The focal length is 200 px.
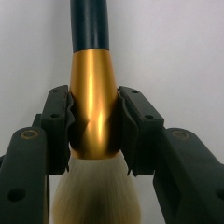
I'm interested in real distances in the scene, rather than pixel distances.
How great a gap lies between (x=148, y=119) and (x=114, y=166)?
25 millimetres

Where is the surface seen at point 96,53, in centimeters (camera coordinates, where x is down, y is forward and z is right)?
(-2.4, 8.4, -0.7)

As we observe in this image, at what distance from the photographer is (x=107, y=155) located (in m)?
0.09

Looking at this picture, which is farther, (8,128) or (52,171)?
(8,128)

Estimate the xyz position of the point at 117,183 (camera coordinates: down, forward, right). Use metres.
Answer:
(0.029, 0.084, 0.002)

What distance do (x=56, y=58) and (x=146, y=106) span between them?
0.240ft

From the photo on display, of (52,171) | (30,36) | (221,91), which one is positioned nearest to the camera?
(52,171)

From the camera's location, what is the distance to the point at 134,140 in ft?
0.26

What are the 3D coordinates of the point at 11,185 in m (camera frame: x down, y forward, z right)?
(0.019, 0.049, -0.026)

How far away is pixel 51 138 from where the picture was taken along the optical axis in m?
0.07

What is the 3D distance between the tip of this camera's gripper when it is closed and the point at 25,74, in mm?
58

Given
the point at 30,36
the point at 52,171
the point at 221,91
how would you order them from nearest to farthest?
the point at 52,171 < the point at 30,36 < the point at 221,91

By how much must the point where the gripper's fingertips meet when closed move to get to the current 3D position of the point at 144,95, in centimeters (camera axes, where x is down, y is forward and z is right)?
(-1.3, 2.7, 2.9)

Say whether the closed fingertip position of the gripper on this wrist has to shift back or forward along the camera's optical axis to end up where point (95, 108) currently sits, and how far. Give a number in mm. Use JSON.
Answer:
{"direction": "back", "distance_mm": 29}

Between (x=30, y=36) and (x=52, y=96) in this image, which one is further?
(x=30, y=36)

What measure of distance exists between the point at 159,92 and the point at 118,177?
0.07 m

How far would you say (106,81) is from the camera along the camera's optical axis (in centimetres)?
8.5

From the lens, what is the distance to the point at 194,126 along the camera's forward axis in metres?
0.15

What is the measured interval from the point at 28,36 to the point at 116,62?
0.06 meters

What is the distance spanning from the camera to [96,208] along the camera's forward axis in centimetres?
7.8

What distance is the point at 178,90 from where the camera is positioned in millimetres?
141

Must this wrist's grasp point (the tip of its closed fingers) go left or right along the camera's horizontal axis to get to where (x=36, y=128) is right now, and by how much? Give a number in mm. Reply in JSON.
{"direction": "left", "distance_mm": 20}

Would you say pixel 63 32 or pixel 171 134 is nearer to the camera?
pixel 171 134

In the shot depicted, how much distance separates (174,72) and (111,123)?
74 millimetres

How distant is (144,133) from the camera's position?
0.249ft

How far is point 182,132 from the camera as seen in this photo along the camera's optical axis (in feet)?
0.26

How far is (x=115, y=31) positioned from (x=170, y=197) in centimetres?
10.1
